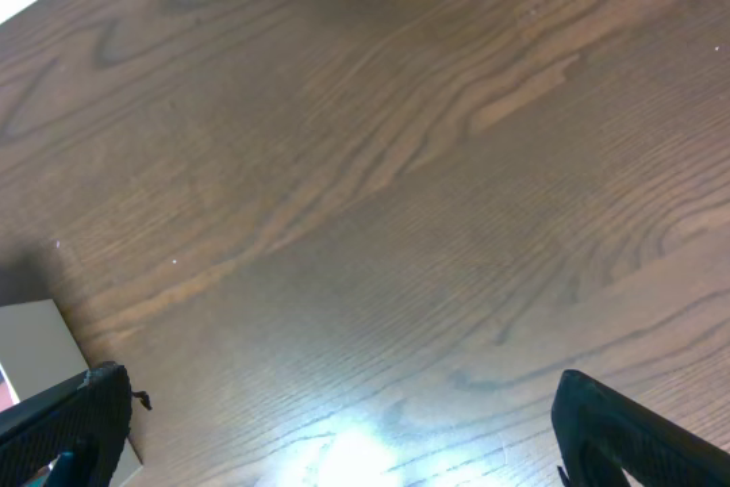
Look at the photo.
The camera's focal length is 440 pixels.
(1) How far ahead of the fingertips, along the gripper's axis, is the box at pixel [23, 332]? No need to be exact.
Solution: 24 cm
(2) which way to nudge the arm for the box at pixel [23, 332], left or right
Solution: left
